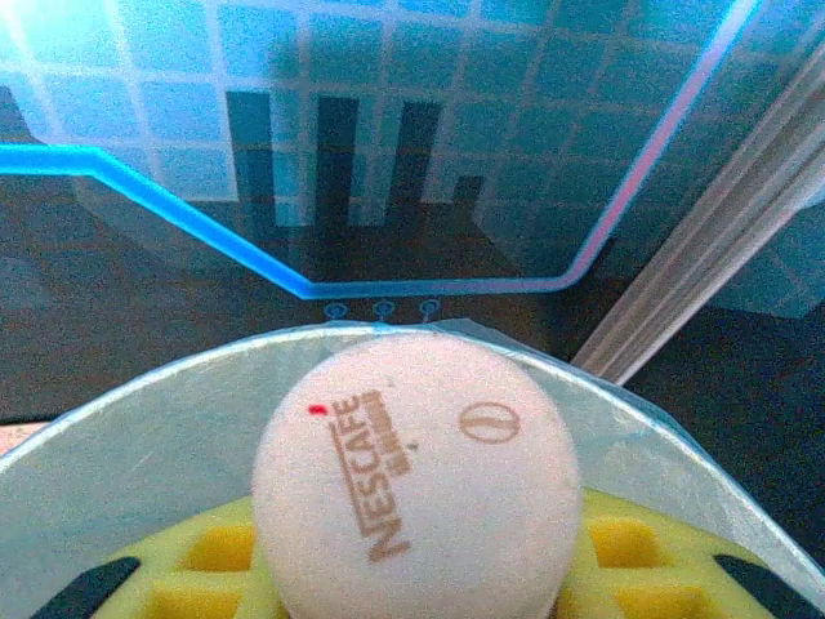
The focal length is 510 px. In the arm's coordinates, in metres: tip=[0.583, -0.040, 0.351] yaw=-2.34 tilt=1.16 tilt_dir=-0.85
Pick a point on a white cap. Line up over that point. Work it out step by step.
White cap: at (417, 477)
Spot straight below the gripper: (421, 502)
Error right in the picture ≈ -0.008 m
Error up in the picture ≈ -0.012 m (measured in the arm's xy plane; from this camera angle, the point appears above the landing spot)
Picture right, in the arm's axes = (cos(yaw), sin(yaw)) = (cos(-2.34), sin(-2.34)) = (-0.696, -0.718)
Picture up, in the arm's axes = (-sin(yaw), cos(yaw)) = (0.718, -0.696)
Move = error right × picture right + error up × picture up = -0.008 × (-0.696, -0.718) + (-0.012) × (0.718, -0.696) = (-0.003, 0.014) m
Goal = tip + move = (0.583, -0.040) + (-0.003, 0.014) = (0.580, -0.026) m
Length of the move = √((-0.003)² + 0.014²) = 0.014 m
Lined up before moving (within 0.02 m)? 0.014 < 0.02, so yes
